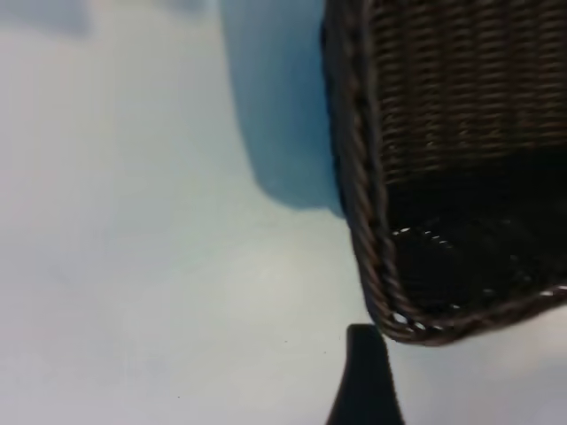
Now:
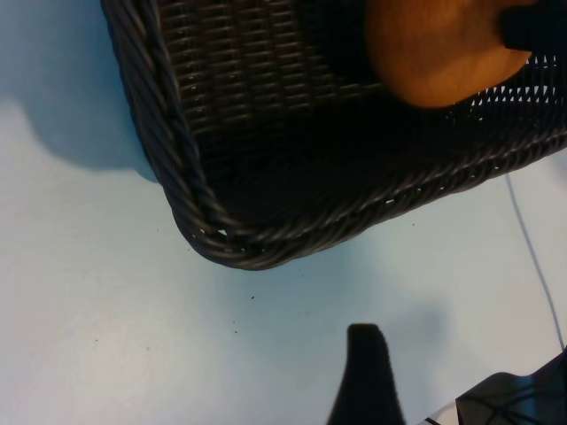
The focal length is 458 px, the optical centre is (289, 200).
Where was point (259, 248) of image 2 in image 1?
moved
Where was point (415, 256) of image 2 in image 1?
out of view
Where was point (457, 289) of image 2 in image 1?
out of view
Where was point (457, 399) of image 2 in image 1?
out of view
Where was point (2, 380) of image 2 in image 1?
out of view
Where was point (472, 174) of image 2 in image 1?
out of view
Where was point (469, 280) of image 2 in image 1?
out of view
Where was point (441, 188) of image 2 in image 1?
out of view
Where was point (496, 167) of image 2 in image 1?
out of view
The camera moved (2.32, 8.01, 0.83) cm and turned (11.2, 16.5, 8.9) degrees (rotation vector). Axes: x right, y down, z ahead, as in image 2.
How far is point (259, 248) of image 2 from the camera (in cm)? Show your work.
In image 1: it moved, so can't triangulate
Depth by eye ~ 12.1 cm
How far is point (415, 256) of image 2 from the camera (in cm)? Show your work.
In image 1: out of view, so can't triangulate
Depth by eye ~ 23.8 cm
